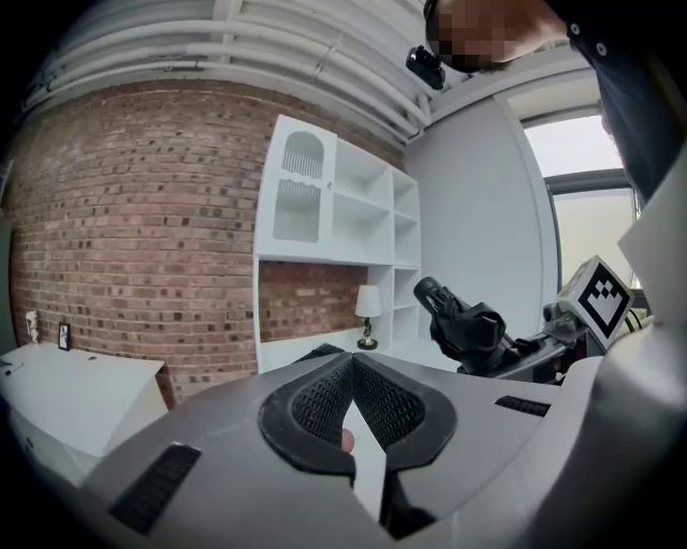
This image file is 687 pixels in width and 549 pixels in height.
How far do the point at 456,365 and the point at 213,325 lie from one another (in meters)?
1.28

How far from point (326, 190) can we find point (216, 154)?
0.70 m

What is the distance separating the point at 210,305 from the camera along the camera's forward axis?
2.190 feet

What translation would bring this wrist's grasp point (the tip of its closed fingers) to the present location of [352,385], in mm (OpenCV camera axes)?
(-5, 24, -12)

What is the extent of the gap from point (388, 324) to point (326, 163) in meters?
0.92

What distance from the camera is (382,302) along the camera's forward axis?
3.181 ft

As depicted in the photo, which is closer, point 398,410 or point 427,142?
point 398,410

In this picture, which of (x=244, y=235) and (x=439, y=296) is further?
(x=244, y=235)

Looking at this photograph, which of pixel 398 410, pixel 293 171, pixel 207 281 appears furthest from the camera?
pixel 207 281

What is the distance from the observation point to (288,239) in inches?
23.07

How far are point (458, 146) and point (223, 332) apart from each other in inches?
83.57

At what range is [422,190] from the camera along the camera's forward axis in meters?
1.34

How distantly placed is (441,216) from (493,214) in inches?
16.05

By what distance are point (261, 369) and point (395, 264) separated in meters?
0.84

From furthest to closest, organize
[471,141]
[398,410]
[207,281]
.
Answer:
[471,141]
[207,281]
[398,410]

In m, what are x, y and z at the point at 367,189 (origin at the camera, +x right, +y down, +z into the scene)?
(0.137, -0.590, 1.077)

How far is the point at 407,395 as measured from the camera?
0.199ft

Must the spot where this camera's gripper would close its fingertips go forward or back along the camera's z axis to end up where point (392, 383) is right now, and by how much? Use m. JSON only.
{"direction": "back", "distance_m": 0.040}

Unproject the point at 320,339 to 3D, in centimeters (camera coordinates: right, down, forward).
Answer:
(-16.5, 39.8, 91.0)

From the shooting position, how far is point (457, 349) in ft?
0.51

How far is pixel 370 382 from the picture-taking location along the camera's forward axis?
0.278 ft

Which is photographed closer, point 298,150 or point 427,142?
point 298,150

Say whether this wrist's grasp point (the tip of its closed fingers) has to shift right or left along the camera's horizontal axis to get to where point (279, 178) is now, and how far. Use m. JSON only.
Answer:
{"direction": "left", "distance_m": 0.277}

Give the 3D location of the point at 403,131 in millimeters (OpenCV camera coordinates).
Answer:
(501, -1295, 1171)

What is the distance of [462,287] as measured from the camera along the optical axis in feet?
3.45

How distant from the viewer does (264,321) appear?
81.6cm

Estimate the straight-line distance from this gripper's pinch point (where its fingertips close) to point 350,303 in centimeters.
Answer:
102.9
